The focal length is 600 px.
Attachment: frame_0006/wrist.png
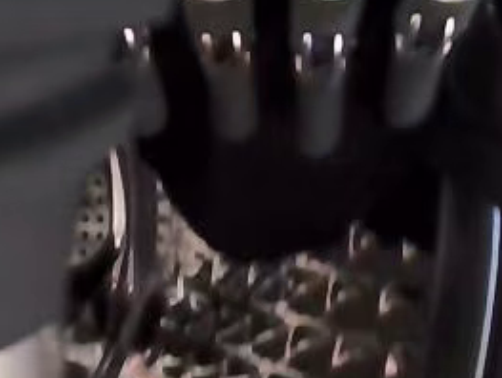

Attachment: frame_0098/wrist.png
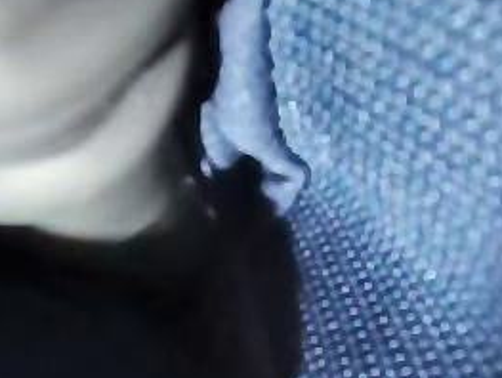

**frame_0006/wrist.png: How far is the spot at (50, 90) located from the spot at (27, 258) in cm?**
2.0 centimetres

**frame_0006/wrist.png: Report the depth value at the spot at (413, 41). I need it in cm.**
12.9 centimetres

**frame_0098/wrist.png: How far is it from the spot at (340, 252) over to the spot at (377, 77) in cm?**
2.0 centimetres

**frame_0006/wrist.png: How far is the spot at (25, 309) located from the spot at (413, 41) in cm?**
9.4 centimetres

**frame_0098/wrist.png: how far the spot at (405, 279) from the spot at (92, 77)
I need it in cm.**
4.1 centimetres

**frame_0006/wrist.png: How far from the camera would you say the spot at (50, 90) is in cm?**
6.2 centimetres

